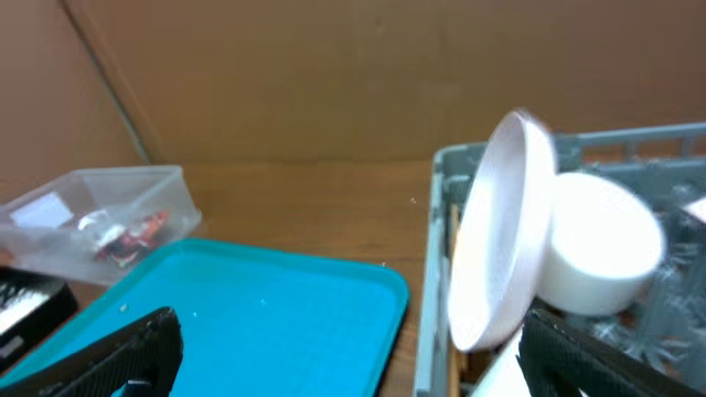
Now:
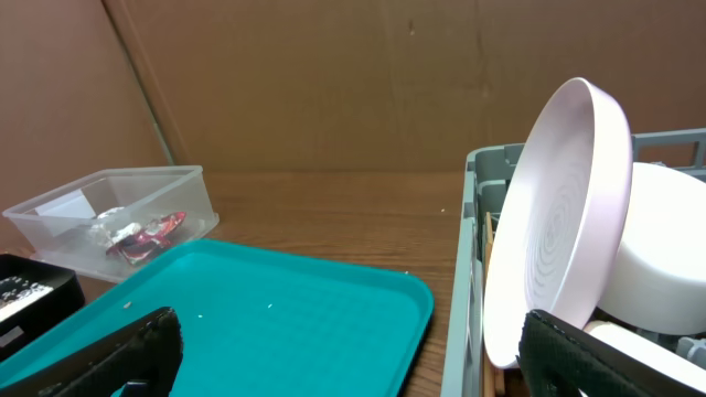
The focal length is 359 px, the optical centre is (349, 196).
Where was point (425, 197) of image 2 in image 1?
[397, 188]
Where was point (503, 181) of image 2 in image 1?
[466, 177]
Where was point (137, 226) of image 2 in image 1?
[121, 228]
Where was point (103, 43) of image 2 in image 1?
[58, 34]
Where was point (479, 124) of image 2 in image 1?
[445, 116]
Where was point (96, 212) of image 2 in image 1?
[74, 214]
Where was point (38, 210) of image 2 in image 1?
[13, 216]
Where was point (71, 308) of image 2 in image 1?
[66, 314]
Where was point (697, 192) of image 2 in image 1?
[616, 199]
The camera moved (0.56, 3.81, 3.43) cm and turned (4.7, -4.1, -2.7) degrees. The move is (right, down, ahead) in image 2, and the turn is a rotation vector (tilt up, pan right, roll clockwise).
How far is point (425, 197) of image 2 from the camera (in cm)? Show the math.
Match in image 1: (397, 188)
Lens distortion: small
Without the rotation = (397, 188) rotated by (-4.7, 4.1, 2.7) degrees = (423, 220)
Disparity in y = 220 - 197 = 23 px
Pixels from centre = 220 - 196 = 24 px
Depth = (focal length × move down - pixels from centre × move ahead) / disparity = (359 × 3.81 - 24 × 3.43) / 23 = (1367.79 - 82.32) / 23 = 1285.47 / 23 = 55.9 cm
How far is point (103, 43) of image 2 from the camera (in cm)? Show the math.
Match in image 1: (58, 34)
Lens distortion: small
Without the rotation = (58, 34) rotated by (-4.7, 4.1, 2.7) degrees = (113, 64)
Disparity in y = 64 - 43 = 21 px
Pixels from centre = 64 - 196 = -132 px
Depth = (focal length × move down - pixels from centre × move ahead) / disparity = (359 × 3.81 - (-132) × 3.43) / 21 = (1367.79 - (-452.76)) / 21 = 1820.55 / 21 = 86.7 cm
